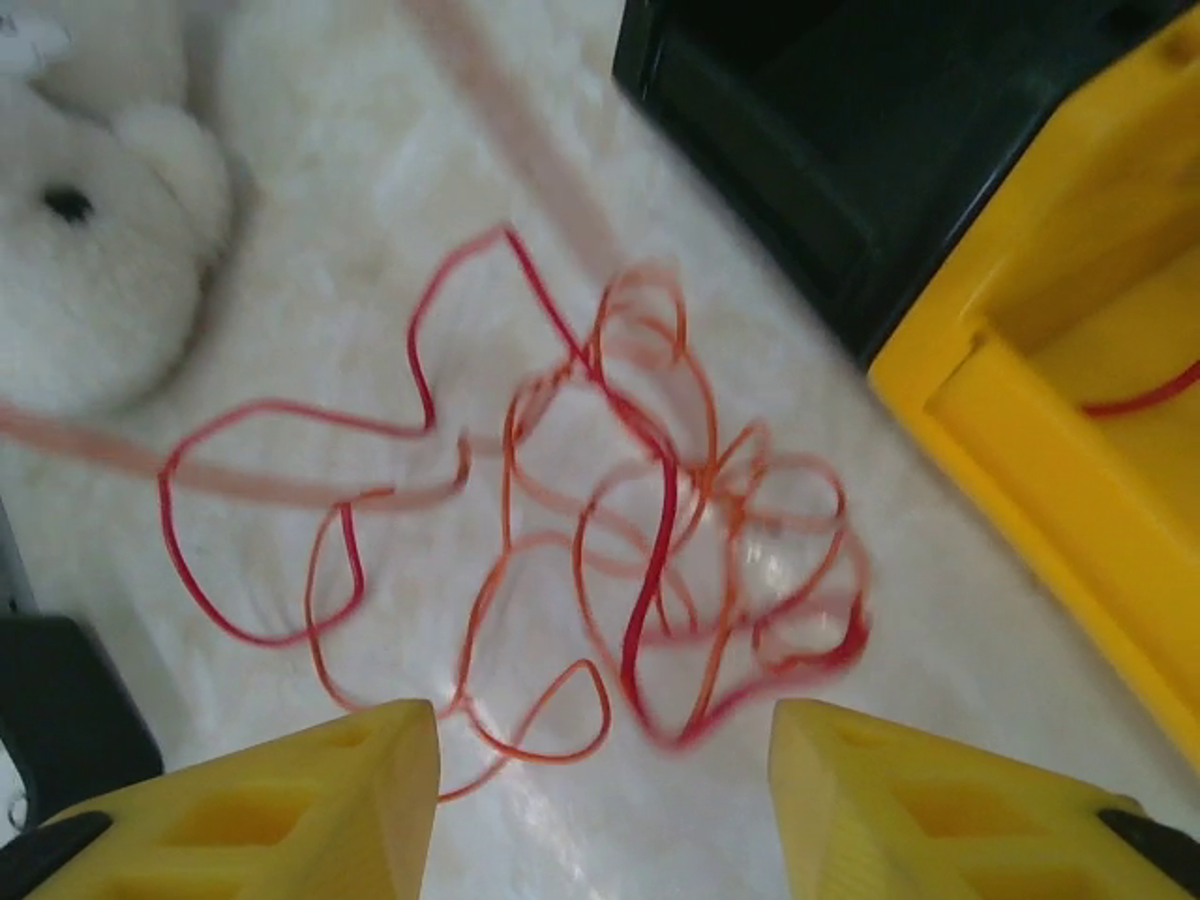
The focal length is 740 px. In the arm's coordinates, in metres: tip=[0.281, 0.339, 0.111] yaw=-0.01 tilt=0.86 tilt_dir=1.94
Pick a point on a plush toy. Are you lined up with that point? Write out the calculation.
Plush toy: at (115, 182)
Going straight down, the gripper lands at: (761, 722)
Gap right in the image ≈ -0.208 m
Gap up in the image ≈ 0.184 m
Image right, in the arm's axes = (cos(yaw), sin(yaw)) = (cos(-0.01), sin(-0.01)) = (1.000, -0.010)
Image up, in the arm's axes = (-sin(yaw), cos(yaw)) = (0.010, 1.000)
Move = gap right × image right + gap up × image up = -0.208 × (1.000, -0.010) + 0.184 × (0.010, 1.000) = (-0.206, 0.186) m
Goal = tip + move = (0.281, 0.339) + (-0.206, 0.186) = (0.075, 0.525) m
Length of the move = √((-0.206)² + 0.186²) = 0.278 m
Lined up (within 0.02 m)? 0.278 ≥ 0.02, so no
